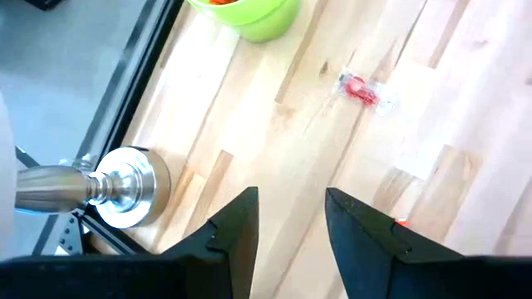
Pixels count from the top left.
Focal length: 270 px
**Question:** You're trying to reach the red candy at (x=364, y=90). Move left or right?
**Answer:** right

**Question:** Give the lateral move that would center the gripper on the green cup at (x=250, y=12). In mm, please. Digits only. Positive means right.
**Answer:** -31

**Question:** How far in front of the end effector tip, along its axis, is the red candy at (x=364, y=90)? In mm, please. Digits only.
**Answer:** 259

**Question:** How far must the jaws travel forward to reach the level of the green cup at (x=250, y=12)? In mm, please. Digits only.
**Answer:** 245

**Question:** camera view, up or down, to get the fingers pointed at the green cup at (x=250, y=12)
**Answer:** up

